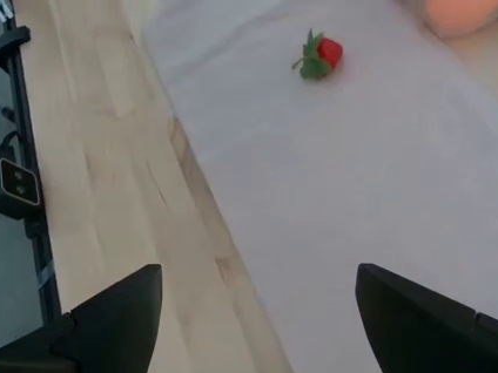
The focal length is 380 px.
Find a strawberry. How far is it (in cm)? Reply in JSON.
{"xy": [322, 48], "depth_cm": 32.5}
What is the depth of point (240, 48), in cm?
38.7
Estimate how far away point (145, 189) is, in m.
0.365
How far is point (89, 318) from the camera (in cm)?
7.1
